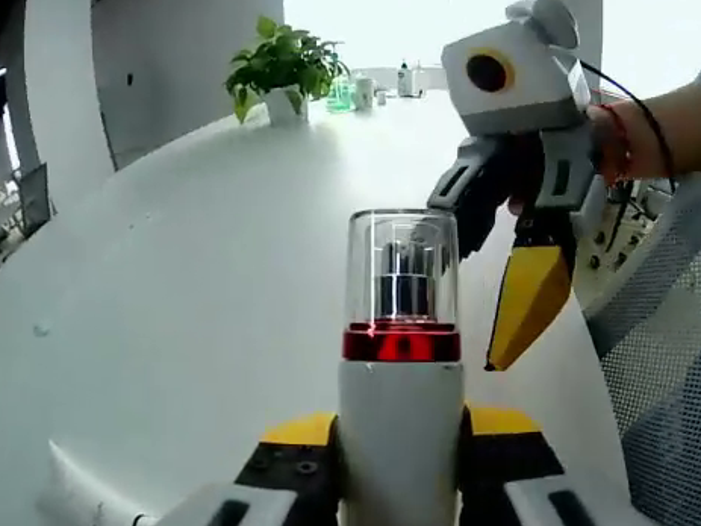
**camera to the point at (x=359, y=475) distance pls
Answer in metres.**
0.081 m

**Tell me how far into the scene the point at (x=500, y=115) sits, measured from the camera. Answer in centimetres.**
15.2 cm

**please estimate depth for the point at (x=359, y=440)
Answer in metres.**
0.083 m

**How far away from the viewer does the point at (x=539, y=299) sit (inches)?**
4.0 in

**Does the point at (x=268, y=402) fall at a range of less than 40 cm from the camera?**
yes

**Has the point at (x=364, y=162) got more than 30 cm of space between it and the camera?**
yes

